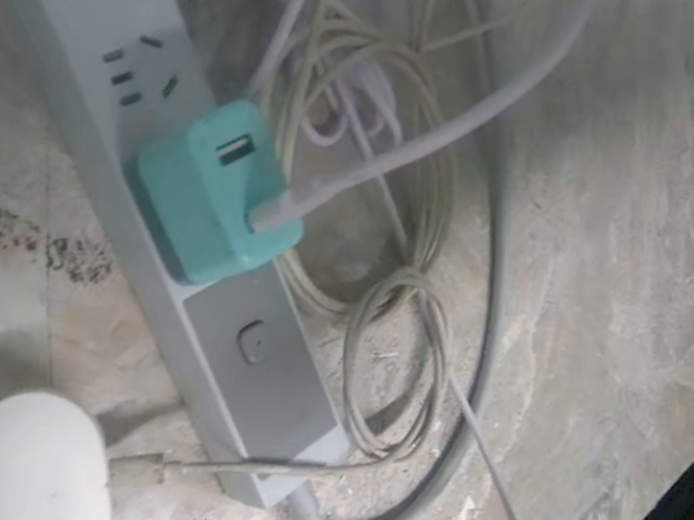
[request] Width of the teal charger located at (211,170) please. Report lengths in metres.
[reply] 0.041 m.
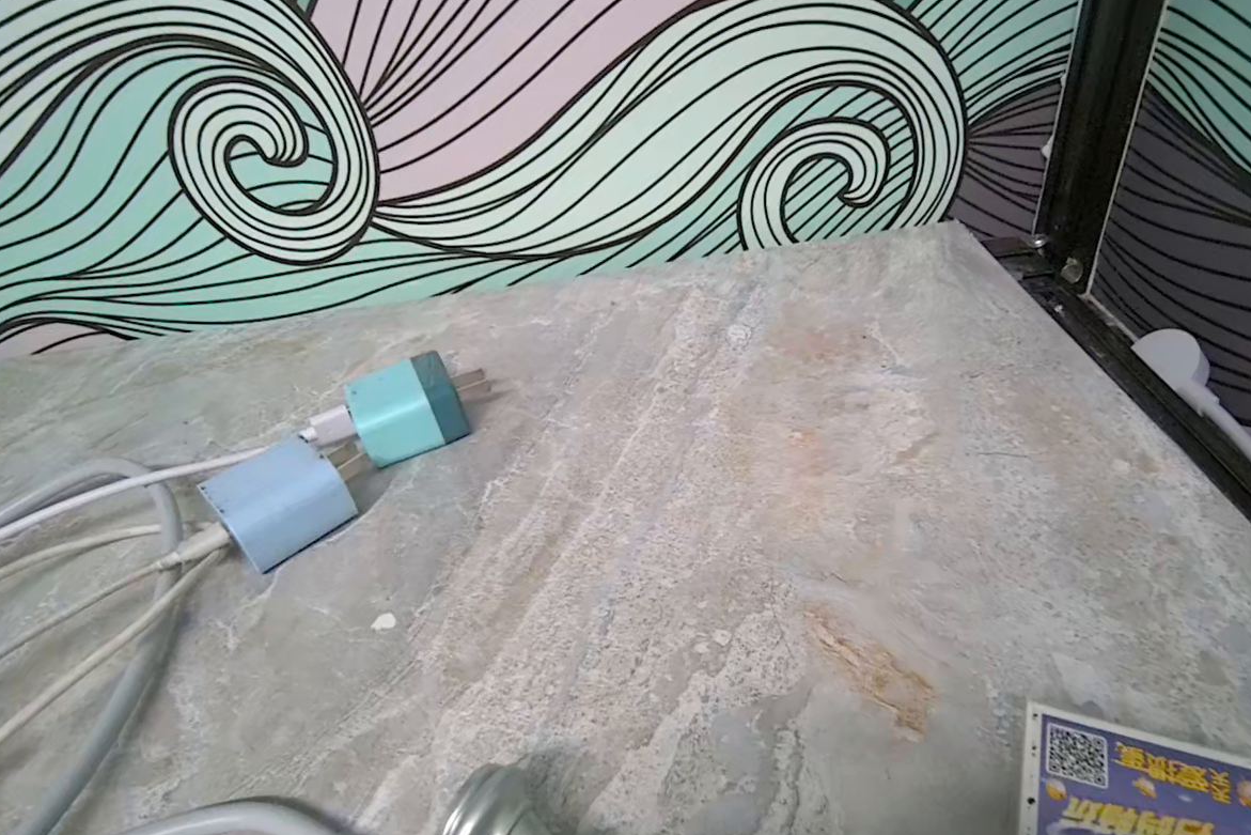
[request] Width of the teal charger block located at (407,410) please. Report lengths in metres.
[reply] 0.045 m.
